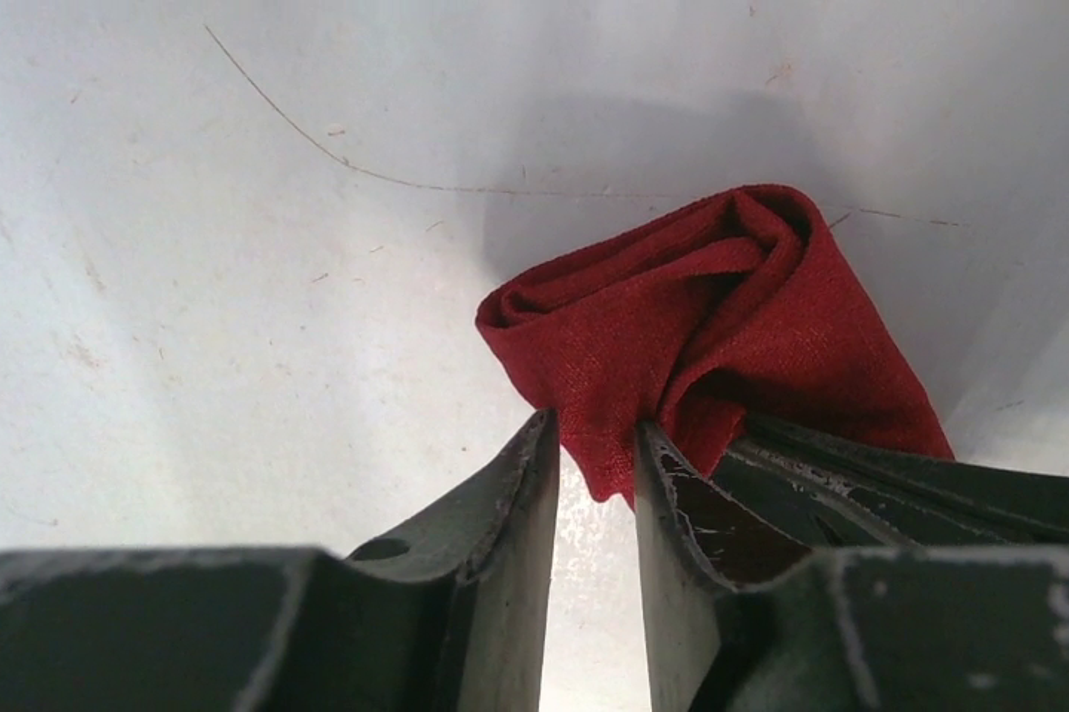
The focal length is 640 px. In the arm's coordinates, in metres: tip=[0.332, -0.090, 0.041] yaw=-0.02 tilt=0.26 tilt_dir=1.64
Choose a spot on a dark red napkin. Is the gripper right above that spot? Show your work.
Dark red napkin: pixel (698, 322)
Spot straight below the gripper: (592, 423)
Error right in the picture ≈ 0.024 m
Error up in the picture ≈ 0.024 m
Picture right, in the arm's axes = (cos(yaw), sin(yaw)) = (cos(-0.02), sin(-0.02)) = (1.000, -0.020)
Picture up, in the arm's axes = (-sin(yaw), cos(yaw)) = (0.020, 1.000)
Move = error right × picture right + error up × picture up = 0.024 × (1.000, -0.020) + 0.024 × (0.020, 1.000) = (0.024, 0.024) m
Goal = tip + move = (0.332, -0.090) + (0.024, 0.024) = (0.356, -0.066) m
Length of the move = √(0.024² + 0.024²) = 0.034 m
Lined up (within 0.02 m)? 0.034 ≥ 0.02, so no
